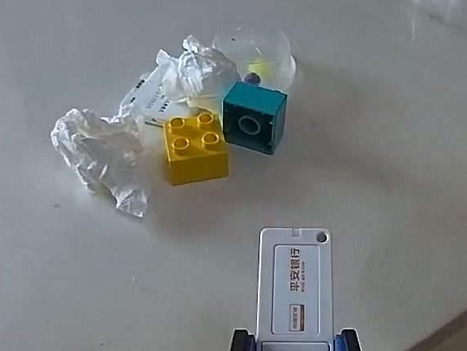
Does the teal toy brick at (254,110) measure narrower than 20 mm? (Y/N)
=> N
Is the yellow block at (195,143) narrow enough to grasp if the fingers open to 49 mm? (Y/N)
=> Y
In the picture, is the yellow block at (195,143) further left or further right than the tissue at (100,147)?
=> Right
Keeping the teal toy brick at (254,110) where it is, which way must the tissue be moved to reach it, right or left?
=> Right
